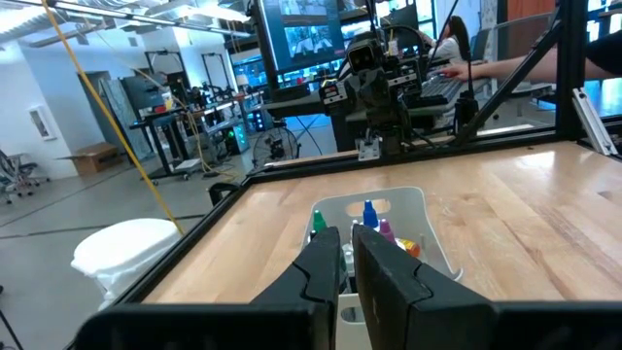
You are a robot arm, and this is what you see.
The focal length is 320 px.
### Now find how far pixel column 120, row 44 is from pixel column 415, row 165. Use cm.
Approx. 528 cm

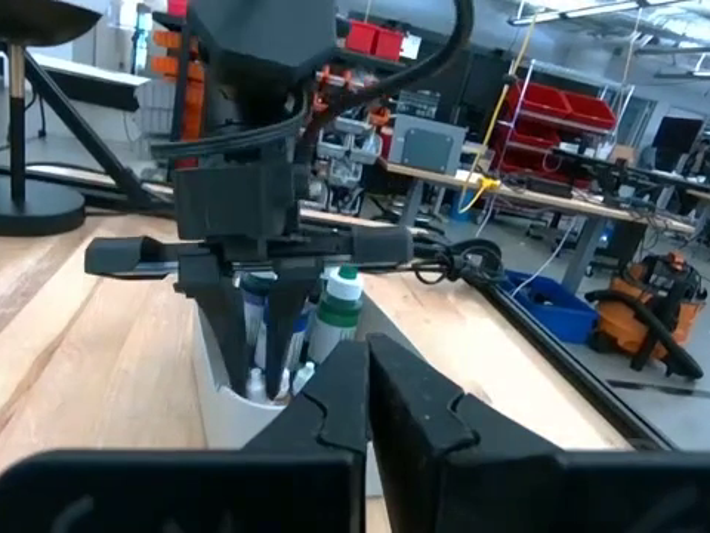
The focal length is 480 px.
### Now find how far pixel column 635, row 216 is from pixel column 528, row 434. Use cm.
Approx. 298 cm

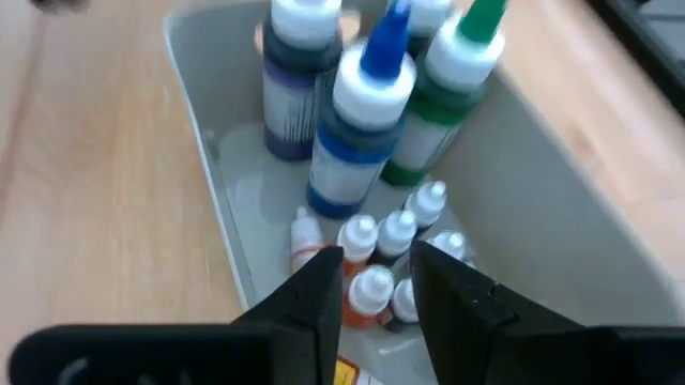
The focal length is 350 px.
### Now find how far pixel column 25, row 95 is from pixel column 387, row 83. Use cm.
Approx. 22 cm

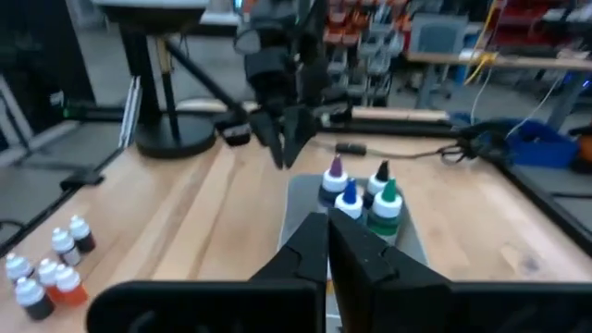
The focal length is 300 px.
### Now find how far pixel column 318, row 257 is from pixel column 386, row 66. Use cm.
Approx. 216 cm

